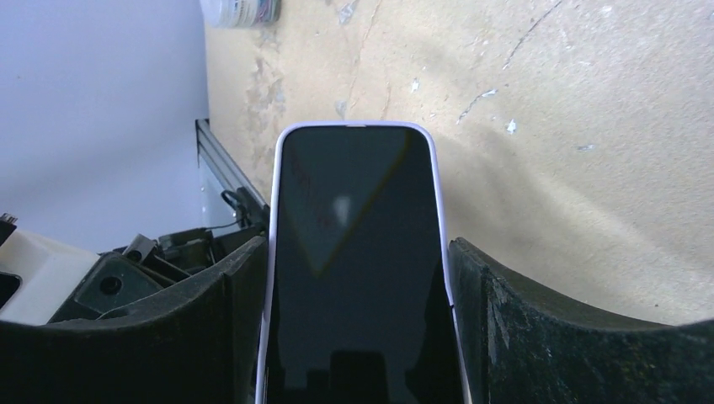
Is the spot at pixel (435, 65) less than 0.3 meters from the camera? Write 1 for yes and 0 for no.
1

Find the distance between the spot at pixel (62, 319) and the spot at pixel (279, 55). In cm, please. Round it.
~36 centimeters

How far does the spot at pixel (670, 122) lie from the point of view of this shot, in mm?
135 millimeters or so.

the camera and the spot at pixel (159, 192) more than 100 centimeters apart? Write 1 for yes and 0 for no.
0

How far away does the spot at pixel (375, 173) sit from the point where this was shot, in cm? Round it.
That's 16 centimeters.

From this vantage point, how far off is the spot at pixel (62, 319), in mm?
Somewhere near 34 millimeters.

